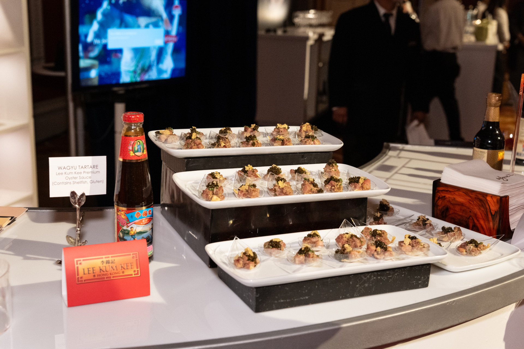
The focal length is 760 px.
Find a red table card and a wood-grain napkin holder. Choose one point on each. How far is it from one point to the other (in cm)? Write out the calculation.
Red table card: pixel (104, 272), depth ≈ 109.8 cm
Wood-grain napkin holder: pixel (472, 209), depth ≈ 136.1 cm
Offset in the image plane ≈ 60.7 cm
Depth offset = 136.1 - 109.8 = 26.3 cm
Total distance = √(offset in the image plane² + depth offset²) = √(60.7² + 26.3²) = 66.2 cm
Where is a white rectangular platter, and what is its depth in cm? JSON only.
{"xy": [312, 273], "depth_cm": 108.9}
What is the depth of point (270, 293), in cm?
108.4
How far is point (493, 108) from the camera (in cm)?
145.2
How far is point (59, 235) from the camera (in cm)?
131.8
